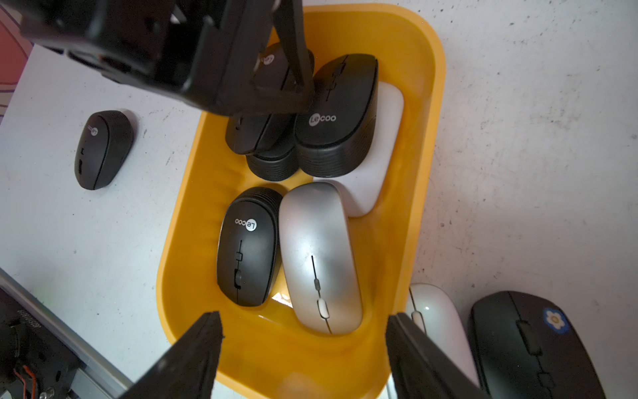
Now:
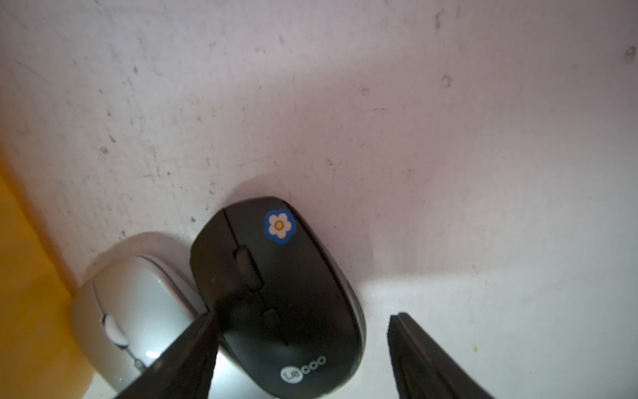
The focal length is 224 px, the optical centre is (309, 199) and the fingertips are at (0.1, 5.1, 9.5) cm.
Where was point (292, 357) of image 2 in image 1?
out of view
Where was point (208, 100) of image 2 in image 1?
[520, 230]
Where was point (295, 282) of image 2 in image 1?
[566, 365]
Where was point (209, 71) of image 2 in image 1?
[527, 217]
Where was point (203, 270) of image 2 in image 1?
[484, 323]
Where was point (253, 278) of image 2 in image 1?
[534, 345]
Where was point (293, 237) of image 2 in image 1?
[566, 332]
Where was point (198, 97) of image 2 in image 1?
[514, 226]
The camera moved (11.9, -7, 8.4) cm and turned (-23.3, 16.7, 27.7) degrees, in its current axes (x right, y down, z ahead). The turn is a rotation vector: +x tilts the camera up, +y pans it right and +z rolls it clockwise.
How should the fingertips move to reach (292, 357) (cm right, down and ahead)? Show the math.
Same point in image 1: out of view, so can't triangulate
Depth ~ 9.2 cm
Right of the camera ~ -0.7 cm
Down from the camera ~ 6.1 cm
From the fingertips = (right, down, depth) - fingertips = (-0.7, 6.1, 9.2) - (0.1, 5.1, 9.5) = (-0.8, 1.0, -0.3) cm
Between the fingers? yes
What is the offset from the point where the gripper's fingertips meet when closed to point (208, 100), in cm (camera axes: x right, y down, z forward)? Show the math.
Same point in image 1: (520, 230)
Lens distortion: small
Corrected for the turn = (520, 230) rotated by (23.3, -16.7, -27.7) degrees = (408, 64)
Parallax in x = 408 - 208 = 200 px
Pixels from centre = 408 - 309 = 99 px
Depth = (focal length * move right - pixels from centre * move ahead) / parallax = (224 * 11.9 - 99 * 8.4) / 200 = (2665.6 - 831.6) / 200 = 1834 / 200 = 9.2 cm
Right of the camera ~ -4.1 cm
Down from the camera ~ -3.8 cm
From the fingertips = (right, down, depth) - fingertips = (-4.1, -3.8, 9.2) - (0.1, 5.1, 9.5) = (-4.2, -8.9, -0.3) cm
Between the fingers? no
